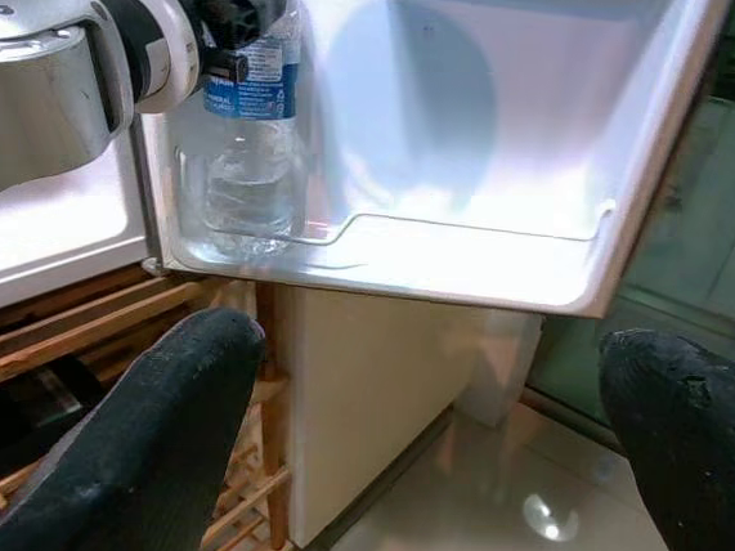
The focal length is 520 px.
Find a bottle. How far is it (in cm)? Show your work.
Position in the image: (252, 162)
Edge pixels: (218, 124), (295, 126)
Size in the image = √((295 − 218)² + (126 − 124)²) = 77 px
Real size ≈ 5.4 cm
Distance = focal length × real size ÷ size in the image = 520 × 5.4 ÷ 77 = 36.5 cm
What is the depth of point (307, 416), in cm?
67.1
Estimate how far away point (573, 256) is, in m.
0.414
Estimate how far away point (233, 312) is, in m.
0.092
